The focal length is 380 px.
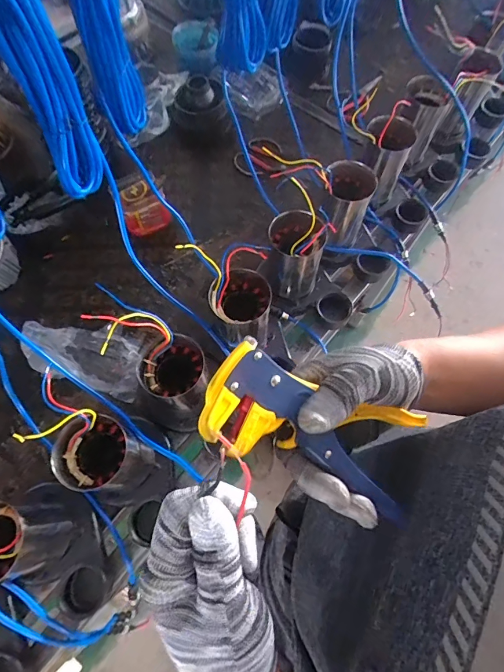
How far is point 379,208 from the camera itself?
798mm

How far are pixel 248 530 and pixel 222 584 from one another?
0.038 meters

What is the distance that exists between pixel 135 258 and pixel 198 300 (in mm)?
212

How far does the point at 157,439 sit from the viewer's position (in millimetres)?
637

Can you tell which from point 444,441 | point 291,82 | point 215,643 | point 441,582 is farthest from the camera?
point 291,82

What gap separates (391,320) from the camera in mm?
1582

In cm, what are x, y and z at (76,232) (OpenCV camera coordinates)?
(-36.4, -21.5, 79.6)

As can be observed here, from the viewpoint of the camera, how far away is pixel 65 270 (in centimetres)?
78.6

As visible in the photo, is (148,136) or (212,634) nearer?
(212,634)

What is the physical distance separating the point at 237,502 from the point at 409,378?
0.481ft

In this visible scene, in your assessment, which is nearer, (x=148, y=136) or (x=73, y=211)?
(x=73, y=211)

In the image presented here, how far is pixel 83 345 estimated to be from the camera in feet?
2.305

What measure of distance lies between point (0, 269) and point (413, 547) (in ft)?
2.560

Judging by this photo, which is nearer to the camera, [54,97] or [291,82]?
[54,97]

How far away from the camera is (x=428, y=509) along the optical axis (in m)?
0.265

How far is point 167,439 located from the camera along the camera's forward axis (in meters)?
0.633

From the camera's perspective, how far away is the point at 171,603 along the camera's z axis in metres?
0.213

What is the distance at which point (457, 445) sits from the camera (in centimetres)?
27.3

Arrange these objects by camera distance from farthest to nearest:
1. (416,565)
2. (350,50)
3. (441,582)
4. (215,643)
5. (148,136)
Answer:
(148,136) → (350,50) → (416,565) → (441,582) → (215,643)

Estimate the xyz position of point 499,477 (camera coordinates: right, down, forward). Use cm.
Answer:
(14.6, 8.4, 22.7)

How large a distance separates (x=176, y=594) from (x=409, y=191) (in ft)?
2.896

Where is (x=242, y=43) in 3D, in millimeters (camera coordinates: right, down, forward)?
(-14, -426, 558)

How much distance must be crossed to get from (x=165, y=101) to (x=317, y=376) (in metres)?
0.862
